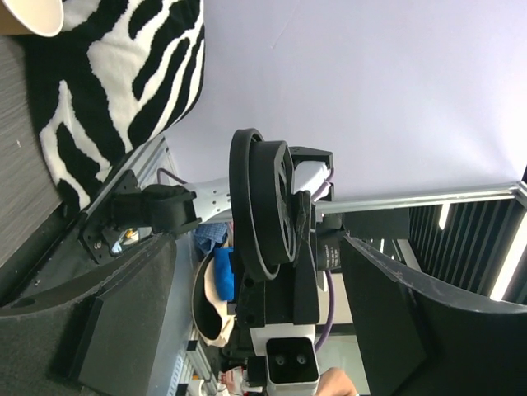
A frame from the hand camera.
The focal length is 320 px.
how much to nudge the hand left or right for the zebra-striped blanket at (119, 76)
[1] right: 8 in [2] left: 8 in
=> 2
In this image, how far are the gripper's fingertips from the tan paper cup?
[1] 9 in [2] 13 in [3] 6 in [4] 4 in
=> 2
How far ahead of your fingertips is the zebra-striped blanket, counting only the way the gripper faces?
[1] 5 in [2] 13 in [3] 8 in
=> 2
